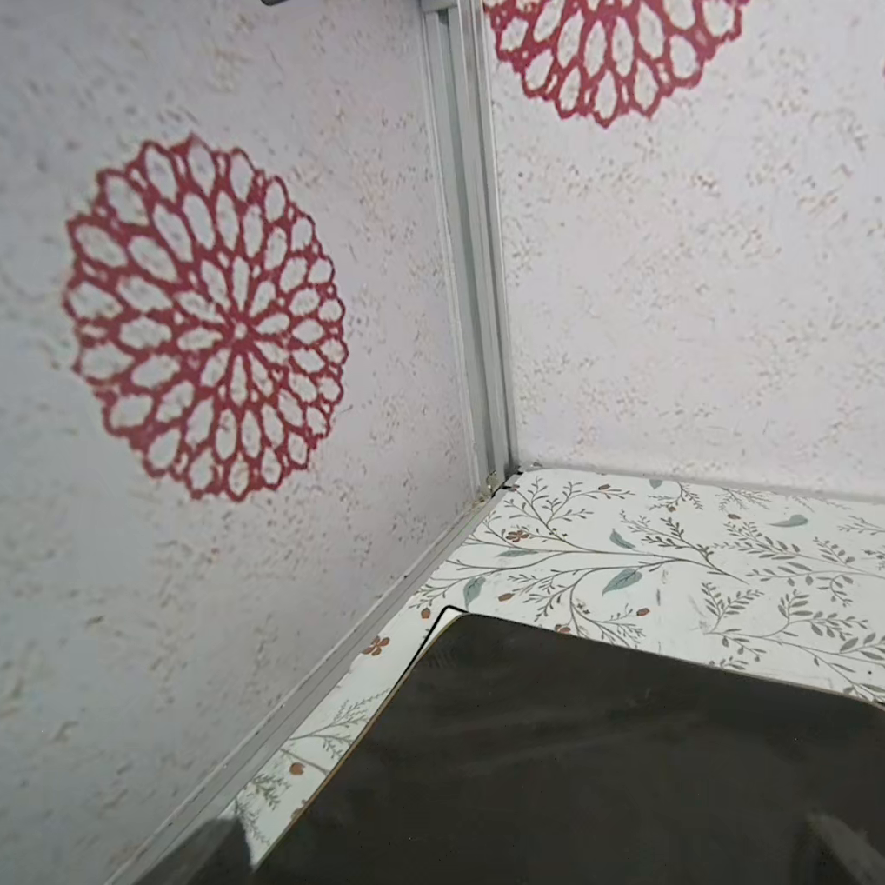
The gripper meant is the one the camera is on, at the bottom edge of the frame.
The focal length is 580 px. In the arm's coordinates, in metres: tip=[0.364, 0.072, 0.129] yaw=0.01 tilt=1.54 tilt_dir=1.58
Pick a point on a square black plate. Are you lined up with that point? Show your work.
Square black plate: pixel (594, 740)
Spot straight below the gripper: below the picture
Offset right in the picture ≈ 0.023 m
Offset up in the picture ≈ 0.109 m
Picture right, in the arm's axes = (cos(yaw), sin(yaw)) = (cos(0.01), sin(0.01)) = (1.000, 0.010)
Picture up, in the arm's axes = (-sin(yaw), cos(yaw)) = (-0.010, 1.000)
Move = offset right × picture right + offset up × picture up = 0.023 × (1.000, 0.010) + 0.109 × (-0.010, 1.000) = (0.022, 0.109) m
New position = tip + move = (0.364, 0.072) + (0.022, 0.109) = (0.386, 0.181) m
Length of the move = √(0.022² + 0.109²) = 0.111 m
Lined up (within 0.02 m)? 0.111 ≥ 0.02, so no
